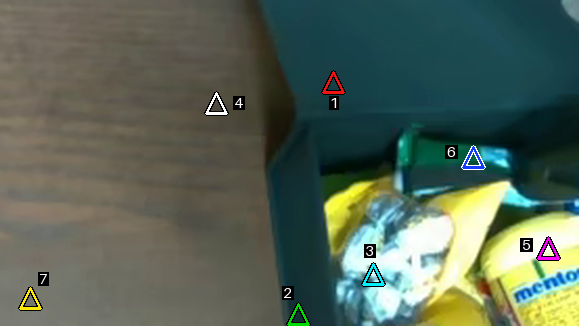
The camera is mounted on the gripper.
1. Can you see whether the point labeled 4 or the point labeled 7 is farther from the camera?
The point labeled 4
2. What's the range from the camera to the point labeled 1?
328 millimetres
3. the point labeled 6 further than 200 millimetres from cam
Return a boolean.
True
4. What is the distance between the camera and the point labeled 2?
348 millimetres
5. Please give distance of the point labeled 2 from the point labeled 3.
47 millimetres
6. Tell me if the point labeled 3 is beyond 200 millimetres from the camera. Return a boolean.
True
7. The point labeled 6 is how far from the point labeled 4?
147 millimetres
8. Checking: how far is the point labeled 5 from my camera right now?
335 millimetres
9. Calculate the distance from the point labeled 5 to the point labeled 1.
128 millimetres
